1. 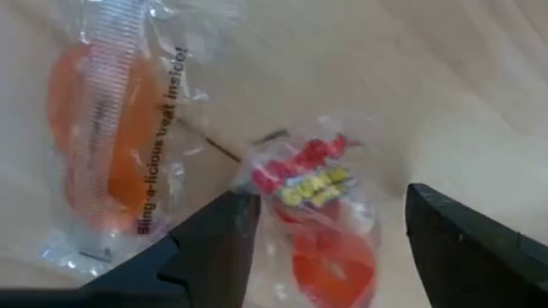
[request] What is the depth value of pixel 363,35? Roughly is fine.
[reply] 9 centimetres
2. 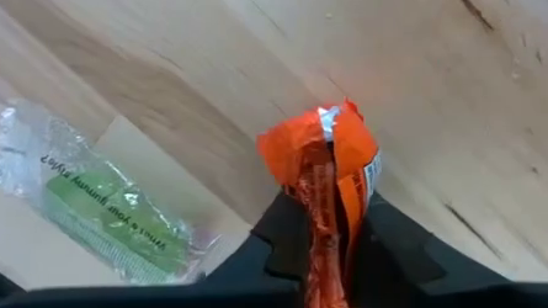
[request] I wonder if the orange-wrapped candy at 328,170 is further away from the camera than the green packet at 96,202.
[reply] nope
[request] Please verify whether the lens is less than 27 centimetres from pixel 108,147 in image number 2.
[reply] yep
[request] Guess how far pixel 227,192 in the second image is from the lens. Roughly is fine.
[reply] 12 centimetres
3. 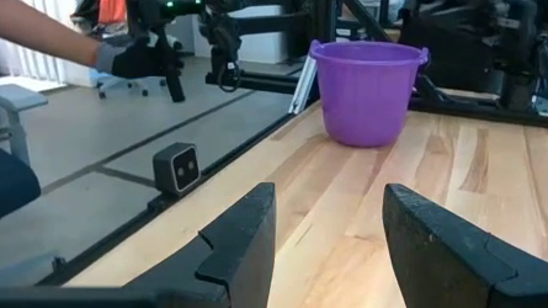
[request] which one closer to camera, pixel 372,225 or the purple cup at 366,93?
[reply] pixel 372,225
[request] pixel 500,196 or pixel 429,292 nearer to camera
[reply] pixel 429,292
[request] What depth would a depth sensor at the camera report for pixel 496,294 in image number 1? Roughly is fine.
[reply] 6 centimetres
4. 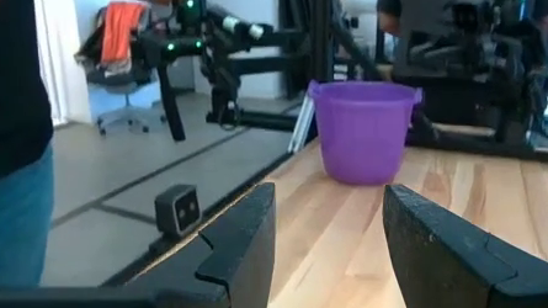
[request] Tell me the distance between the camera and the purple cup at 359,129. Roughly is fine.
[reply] 54 centimetres
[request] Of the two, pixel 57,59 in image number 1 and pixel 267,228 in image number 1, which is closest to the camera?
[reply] pixel 57,59 in image number 1
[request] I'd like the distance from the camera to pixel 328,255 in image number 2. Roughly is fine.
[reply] 9 centimetres
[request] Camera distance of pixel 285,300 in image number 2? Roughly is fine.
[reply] 5 centimetres
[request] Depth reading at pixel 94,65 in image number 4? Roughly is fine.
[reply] 468 centimetres
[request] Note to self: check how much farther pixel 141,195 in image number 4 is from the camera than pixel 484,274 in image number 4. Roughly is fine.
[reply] 280 centimetres
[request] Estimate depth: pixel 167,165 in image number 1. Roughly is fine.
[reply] 10 centimetres
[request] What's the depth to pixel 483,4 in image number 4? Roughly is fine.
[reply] 54 centimetres
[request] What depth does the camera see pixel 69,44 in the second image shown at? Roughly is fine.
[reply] 10 centimetres
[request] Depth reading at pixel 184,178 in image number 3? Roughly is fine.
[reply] 46 centimetres
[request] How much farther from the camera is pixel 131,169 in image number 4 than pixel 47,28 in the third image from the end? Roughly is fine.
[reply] 322 centimetres
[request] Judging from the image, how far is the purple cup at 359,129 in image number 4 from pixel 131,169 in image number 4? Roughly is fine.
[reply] 307 centimetres
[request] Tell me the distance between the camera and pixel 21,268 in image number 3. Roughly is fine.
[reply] 157 centimetres
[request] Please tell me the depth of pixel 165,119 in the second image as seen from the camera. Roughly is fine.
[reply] 11 centimetres
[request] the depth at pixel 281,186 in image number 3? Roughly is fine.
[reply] 47 centimetres
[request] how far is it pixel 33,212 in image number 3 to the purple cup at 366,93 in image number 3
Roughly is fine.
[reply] 221 centimetres
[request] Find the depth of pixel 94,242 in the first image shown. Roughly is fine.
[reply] 11 centimetres
